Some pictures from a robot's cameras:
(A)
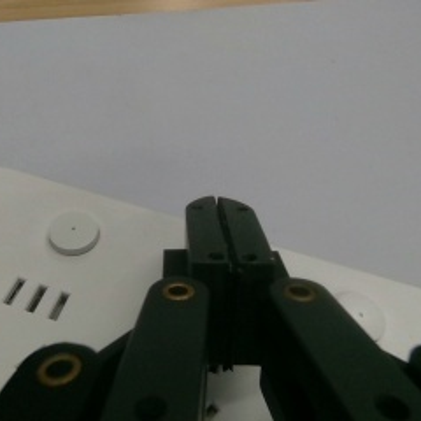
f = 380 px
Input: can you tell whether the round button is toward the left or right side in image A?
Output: left
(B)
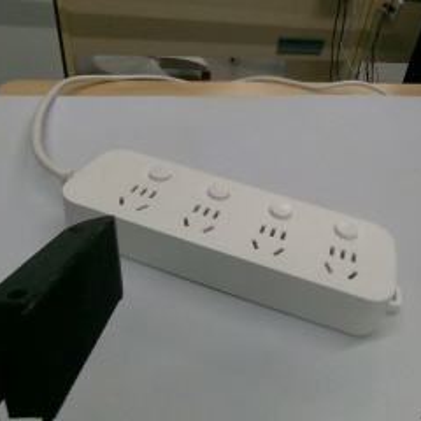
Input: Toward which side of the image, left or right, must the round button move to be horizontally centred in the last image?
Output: left
